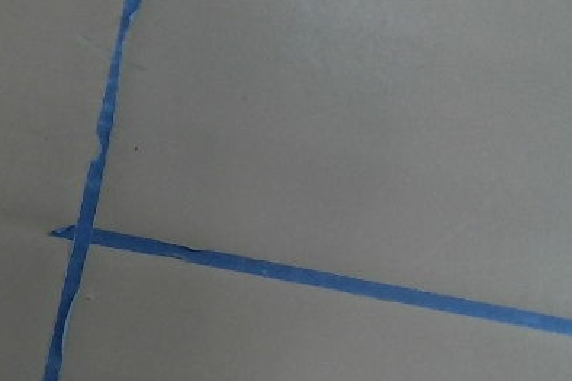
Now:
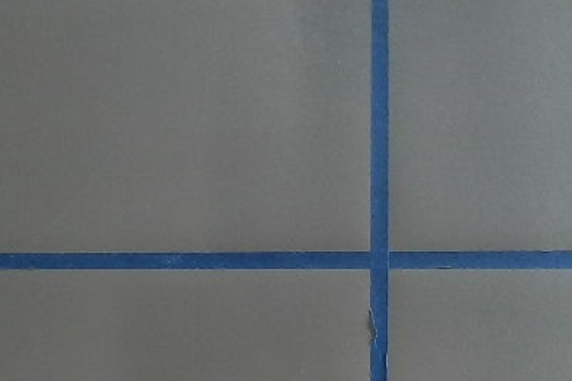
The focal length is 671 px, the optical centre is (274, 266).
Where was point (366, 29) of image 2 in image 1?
out of view
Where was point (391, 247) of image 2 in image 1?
out of view
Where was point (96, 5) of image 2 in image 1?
[491, 48]
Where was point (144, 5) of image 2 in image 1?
[539, 61]
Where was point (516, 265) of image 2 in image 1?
out of view
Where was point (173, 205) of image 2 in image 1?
[539, 267]
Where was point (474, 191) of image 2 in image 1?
out of view
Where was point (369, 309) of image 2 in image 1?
out of view
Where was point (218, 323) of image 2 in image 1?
out of view
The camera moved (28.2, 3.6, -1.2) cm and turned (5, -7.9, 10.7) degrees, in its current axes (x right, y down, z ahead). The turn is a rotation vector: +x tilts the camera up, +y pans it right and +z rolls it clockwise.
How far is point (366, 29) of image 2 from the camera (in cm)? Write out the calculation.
Match in image 1: out of view, so can't triangulate
Depth by eye: about 39.9 cm
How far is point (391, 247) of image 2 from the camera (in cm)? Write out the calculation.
Match in image 1: out of view, so can't triangulate
Depth by eye: about 38.3 cm
